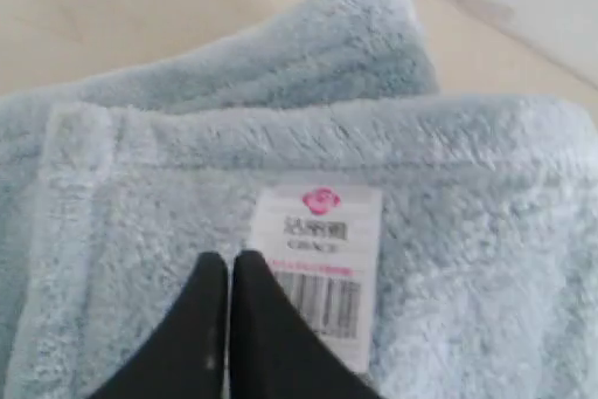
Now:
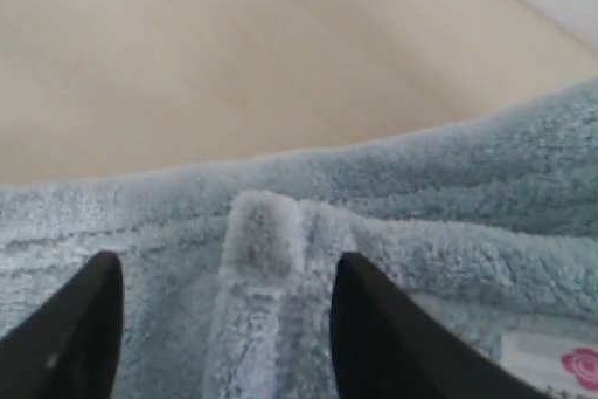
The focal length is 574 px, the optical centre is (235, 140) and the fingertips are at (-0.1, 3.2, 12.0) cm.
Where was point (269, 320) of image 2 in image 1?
[81, 204]
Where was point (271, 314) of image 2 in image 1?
[84, 199]
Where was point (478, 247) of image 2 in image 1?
[244, 123]
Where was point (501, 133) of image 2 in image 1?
[270, 34]
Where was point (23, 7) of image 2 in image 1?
out of view
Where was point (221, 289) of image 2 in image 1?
[40, 185]
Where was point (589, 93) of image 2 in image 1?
out of view
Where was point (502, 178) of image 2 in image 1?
[272, 70]
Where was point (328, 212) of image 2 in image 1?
[133, 114]
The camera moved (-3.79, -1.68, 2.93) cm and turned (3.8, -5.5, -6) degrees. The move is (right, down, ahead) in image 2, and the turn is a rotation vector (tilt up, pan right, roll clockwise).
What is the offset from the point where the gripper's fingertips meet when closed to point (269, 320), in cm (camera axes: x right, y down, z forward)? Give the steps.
In image 1: (81, 204)
Lens distortion: small
Without the rotation = (81, 204) rotated by (-3.8, 5.5, 6) degrees = (130, 228)
Disparity in x = 130 - 269 = -139 px
Pixels from centre = 130 - 235 = -105 px
Depth = (focal length * move right - pixels from centre * move ahead) / disparity = (574 * (-3.79) - (-105) * 2.93) / (-139) = (-2175.46 - (-307.65)) / (-139) = -1867.81 / (-139) = 13.4 cm
Right of the camera = (x - centre x) * depth / focal length = (269 - 235) * 13.4 / 574 = 0.8 cm
Down from the camera = (y - centre y) * depth / focal length = (320 - 140) * 13.4 / 574 = 4.2 cm
From the fingertips = (right, down, depth) - fingertips = (0.8, 4.2, 13.4) - (-0.1, 3.2, 12.0) = (0.9, 1.0, 1.4) cm
If I closed now, would that point be between the fingertips? maybe
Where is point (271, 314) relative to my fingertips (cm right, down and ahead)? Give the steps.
In image 1: (84, 199)
Lens distortion: small
Without the rotation = (84, 199) rotated by (-3.8, 5.5, 6) degrees = (133, 223)
Disparity in x = 133 - 271 = -138 px
Pixels from centre = 133 - 235 = -102 px
Depth = (focal length * move right - pixels from centre * move ahead) / disparity = (574 * (-3.79) - (-102) * 2.93) / (-138) = (-2175.46 - (-298.86)) / (-138) = -1876.6 / (-138) = 13.6 cm
Right of the camera = (x - centre x) * depth / focal length = (271 - 235) * 13.6 / 574 = 0.9 cm
Down from the camera = (y - centre y) * depth / focal length = (314 - 140) * 13.6 / 574 = 4.1 cm
From the fingertips = (right, down, depth) - fingertips = (0.9, 4.1, 13.6) - (-0.1, 3.2, 12.0) = (1.0, 0.9, 1.6) cm
If I closed now, would that point be between the fingertips? maybe
